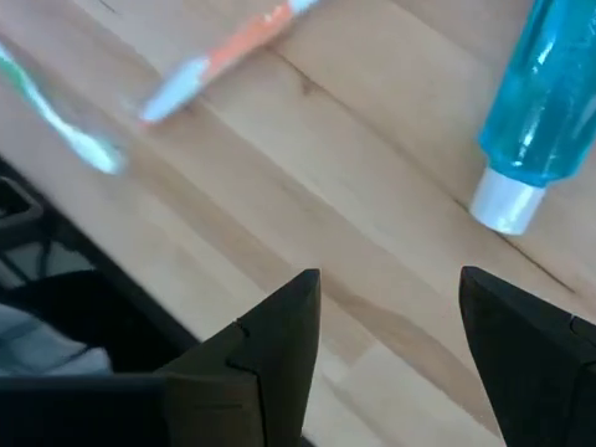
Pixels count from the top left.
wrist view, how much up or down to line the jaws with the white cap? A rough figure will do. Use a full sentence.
To bring the jaws onto the white cap vertically in the wrist view, the gripper should travel 1 centimetre up.
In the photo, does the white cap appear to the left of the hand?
Nope.
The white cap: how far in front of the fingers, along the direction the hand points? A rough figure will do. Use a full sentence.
The fingertips would draw even with the white cap after a forward move of 4 centimetres.
